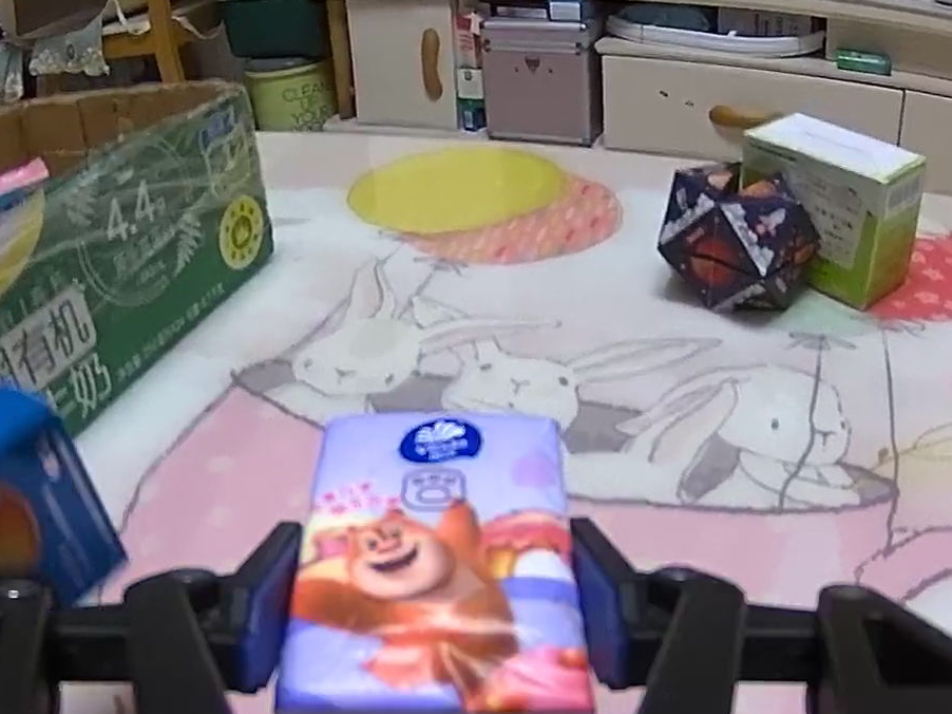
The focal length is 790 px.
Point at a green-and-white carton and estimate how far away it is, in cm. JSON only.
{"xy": [862, 187], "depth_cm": 30.4}
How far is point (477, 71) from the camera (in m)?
1.377
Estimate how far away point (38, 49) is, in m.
1.534
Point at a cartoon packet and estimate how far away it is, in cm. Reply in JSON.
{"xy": [434, 636], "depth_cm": 9.7}
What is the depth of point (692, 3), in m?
1.159
